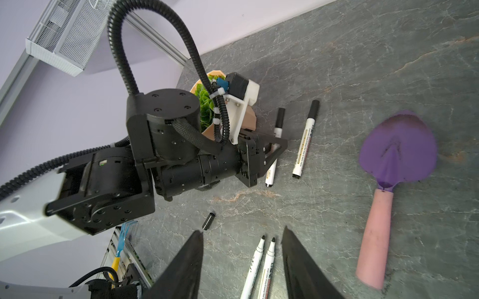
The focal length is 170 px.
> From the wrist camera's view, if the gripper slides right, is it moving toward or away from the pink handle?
toward
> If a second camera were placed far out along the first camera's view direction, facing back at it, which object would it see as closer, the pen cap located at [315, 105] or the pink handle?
the pen cap
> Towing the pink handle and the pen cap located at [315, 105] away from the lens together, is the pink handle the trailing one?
yes
